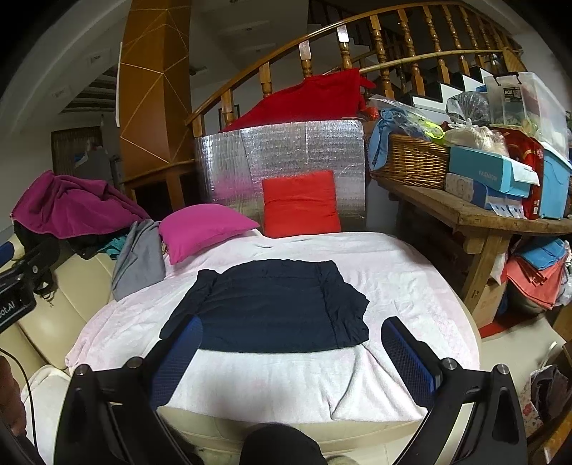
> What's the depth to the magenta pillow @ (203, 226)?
~84.0 centimeters
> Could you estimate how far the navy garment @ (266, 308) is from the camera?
~49.2 centimeters
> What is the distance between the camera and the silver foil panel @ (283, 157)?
~117.6 centimeters
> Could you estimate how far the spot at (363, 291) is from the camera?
~60.8 centimeters
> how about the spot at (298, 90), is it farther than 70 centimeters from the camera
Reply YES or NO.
YES
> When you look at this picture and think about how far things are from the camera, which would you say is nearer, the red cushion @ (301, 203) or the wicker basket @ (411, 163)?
The wicker basket
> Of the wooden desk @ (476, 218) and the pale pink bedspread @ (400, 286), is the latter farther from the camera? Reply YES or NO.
YES
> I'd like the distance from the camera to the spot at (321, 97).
~101.5 centimeters
